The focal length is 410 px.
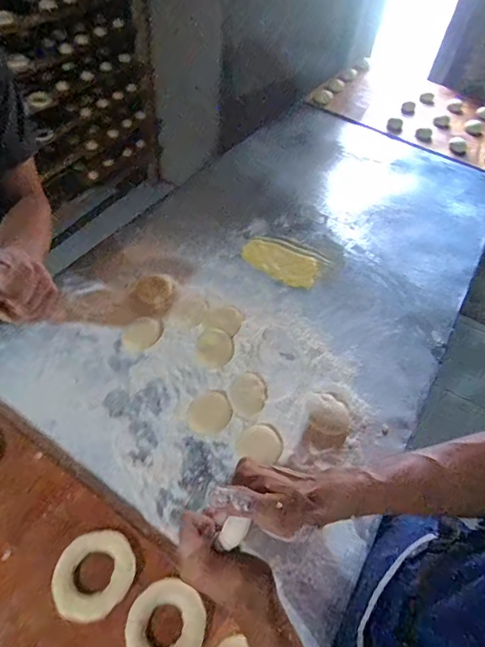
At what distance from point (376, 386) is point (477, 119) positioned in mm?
1032

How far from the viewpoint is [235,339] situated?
66.6cm

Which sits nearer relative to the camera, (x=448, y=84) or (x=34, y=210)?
(x=34, y=210)

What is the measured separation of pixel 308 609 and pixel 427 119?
1.387 metres

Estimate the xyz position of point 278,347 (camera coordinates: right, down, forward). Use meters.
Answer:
(0.059, 0.037, 0.673)

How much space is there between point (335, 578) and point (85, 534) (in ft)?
0.949

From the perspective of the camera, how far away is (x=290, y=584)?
0.499m

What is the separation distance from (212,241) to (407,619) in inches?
25.64

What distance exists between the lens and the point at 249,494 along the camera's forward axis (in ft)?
1.156

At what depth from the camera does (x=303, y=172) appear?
3.190 ft

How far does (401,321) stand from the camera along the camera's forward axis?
715 mm

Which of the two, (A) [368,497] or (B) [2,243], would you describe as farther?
(B) [2,243]

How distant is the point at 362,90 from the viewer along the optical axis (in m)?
1.300

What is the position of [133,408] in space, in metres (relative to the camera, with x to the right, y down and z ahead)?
(-0.153, 0.119, 0.602)

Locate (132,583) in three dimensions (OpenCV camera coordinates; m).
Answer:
(-0.115, 0.273, 0.463)

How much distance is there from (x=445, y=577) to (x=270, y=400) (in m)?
0.292

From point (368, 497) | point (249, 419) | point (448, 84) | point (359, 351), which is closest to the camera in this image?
point (368, 497)

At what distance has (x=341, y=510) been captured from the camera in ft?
1.277

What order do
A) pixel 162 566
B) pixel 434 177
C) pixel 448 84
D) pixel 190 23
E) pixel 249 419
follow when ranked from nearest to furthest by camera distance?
pixel 162 566, pixel 249 419, pixel 190 23, pixel 434 177, pixel 448 84

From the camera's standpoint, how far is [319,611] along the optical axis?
484mm

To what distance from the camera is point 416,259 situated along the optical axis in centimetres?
82.0

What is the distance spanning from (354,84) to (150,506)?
4.404ft
